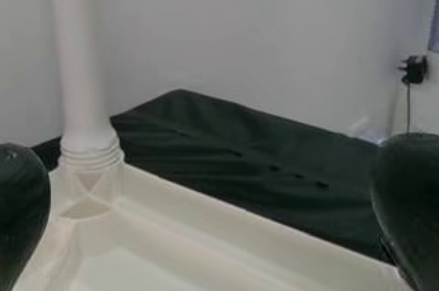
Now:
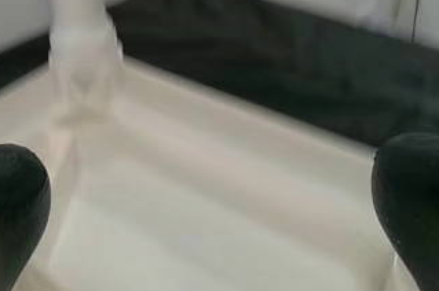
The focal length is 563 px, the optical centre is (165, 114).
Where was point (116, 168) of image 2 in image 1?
[112, 253]
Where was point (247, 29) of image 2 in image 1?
[237, 138]
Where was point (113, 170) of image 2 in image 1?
[109, 255]
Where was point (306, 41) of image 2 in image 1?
[289, 149]
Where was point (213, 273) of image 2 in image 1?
out of view
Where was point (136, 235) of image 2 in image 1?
out of view
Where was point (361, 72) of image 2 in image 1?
[336, 176]
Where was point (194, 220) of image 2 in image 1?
out of view
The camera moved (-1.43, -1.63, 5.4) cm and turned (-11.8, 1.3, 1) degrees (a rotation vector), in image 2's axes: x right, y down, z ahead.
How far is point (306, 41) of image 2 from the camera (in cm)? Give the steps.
Same point in image 1: (289, 149)
Lens distortion: small
Corrected for the turn = (289, 149) rotated by (11.8, -1.3, -1) degrees = (276, 30)
Disparity in x = 276 - 306 = -30 px
Pixels from centre = 276 - 165 = 111 px
Depth = (focal length × move right - pixels from centre × move ahead) / disparity = (563 × (-1.43) - 111 × 5.4) / (-30) = (-805.09 - 599.4) / (-30) = -1404.49 / (-30) = 46.8 cm
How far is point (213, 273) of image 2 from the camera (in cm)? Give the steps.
Same point in image 1: out of view, so can't triangulate
Depth by eye ≈ 26.8 cm
